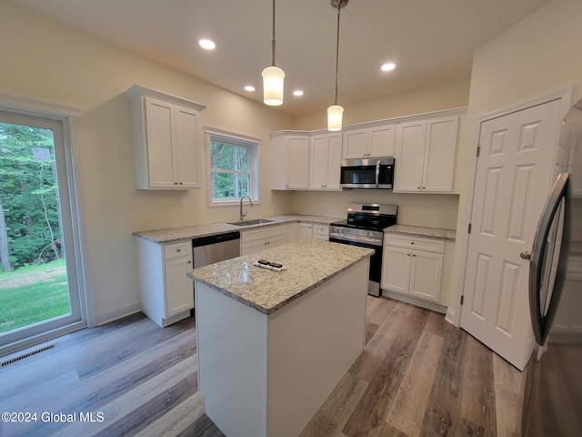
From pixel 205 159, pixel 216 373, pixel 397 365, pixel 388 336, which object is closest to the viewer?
pixel 216 373

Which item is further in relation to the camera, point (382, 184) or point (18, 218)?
point (382, 184)

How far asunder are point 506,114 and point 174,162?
3.22 m

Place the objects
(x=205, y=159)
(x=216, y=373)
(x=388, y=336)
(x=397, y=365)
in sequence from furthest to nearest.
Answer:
1. (x=205, y=159)
2. (x=388, y=336)
3. (x=397, y=365)
4. (x=216, y=373)

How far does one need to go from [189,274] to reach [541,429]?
5.30ft

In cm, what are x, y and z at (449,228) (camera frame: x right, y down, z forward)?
(211, 13, 322)

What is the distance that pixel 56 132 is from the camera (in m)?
2.25

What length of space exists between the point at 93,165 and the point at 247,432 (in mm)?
2642

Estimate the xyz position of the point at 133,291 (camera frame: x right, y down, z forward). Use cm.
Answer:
(-180, 83, 276)

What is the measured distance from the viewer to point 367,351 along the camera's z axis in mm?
2186

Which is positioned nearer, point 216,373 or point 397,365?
point 216,373

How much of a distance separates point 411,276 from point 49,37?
432cm

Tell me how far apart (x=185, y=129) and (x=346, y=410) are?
3028 mm

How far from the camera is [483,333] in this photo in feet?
7.47

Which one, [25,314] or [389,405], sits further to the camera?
[25,314]

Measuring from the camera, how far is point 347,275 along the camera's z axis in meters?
1.78

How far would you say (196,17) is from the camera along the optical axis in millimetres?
2021

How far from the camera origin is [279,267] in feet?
5.15

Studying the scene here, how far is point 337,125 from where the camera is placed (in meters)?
1.88

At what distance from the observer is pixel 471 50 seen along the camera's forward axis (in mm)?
2416

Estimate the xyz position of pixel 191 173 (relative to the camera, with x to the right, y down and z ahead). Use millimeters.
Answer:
(-1197, -541, 2912)

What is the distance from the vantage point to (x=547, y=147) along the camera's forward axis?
1.75 meters

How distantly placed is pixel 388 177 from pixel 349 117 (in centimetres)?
137
